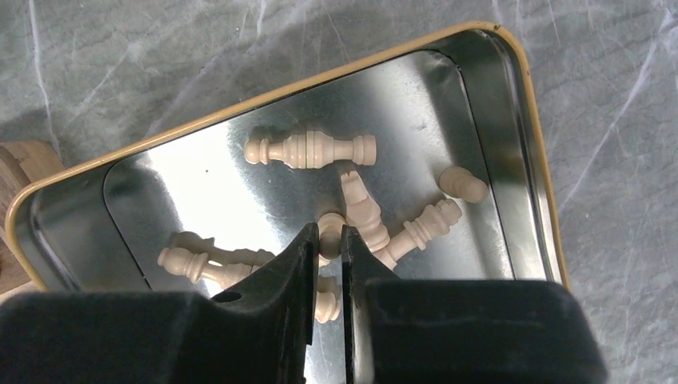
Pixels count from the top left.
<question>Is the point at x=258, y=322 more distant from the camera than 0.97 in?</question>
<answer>yes</answer>
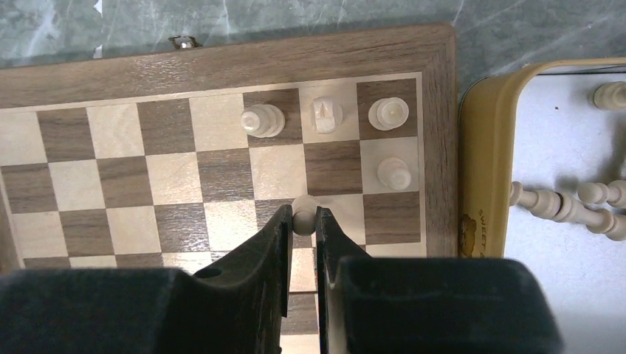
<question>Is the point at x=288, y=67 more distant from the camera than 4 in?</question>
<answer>yes</answer>
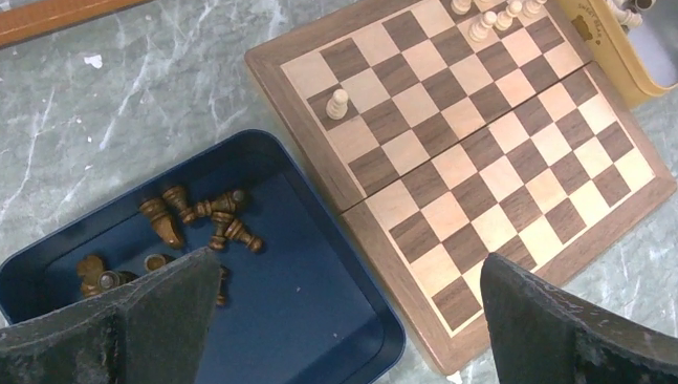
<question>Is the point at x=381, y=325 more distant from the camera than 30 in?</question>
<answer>no</answer>
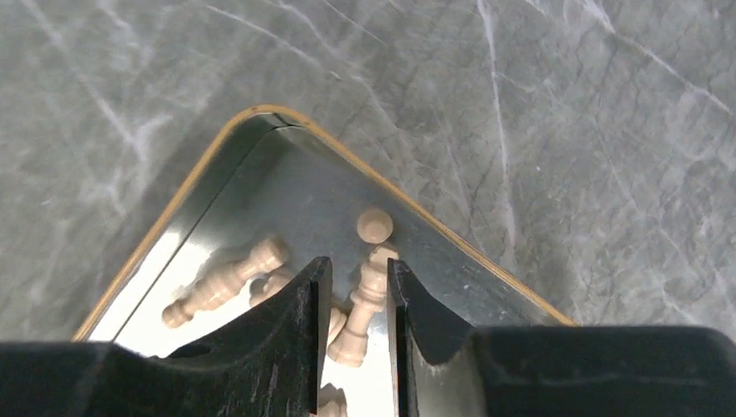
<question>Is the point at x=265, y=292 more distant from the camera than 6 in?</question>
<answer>yes</answer>
